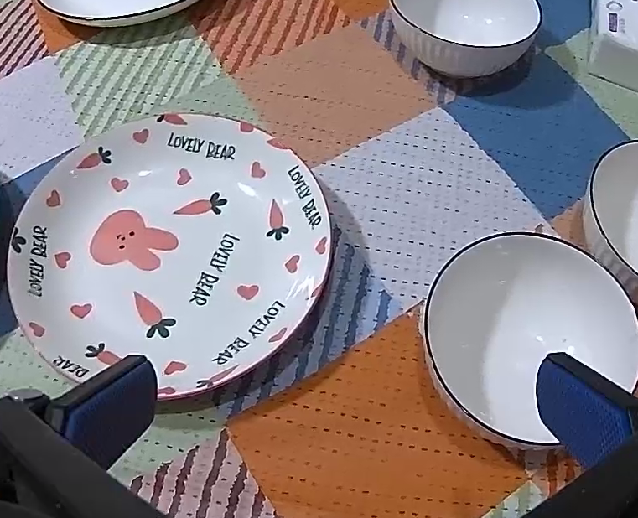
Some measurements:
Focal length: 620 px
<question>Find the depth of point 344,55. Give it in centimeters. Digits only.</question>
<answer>50.1</answer>
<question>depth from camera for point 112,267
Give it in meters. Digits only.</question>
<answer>0.385</answer>
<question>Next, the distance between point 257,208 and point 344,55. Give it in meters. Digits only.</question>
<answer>0.175</answer>
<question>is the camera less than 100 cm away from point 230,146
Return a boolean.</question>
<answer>true</answer>
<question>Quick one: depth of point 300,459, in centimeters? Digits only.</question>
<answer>33.2</answer>
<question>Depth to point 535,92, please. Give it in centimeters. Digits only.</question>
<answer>48.3</answer>
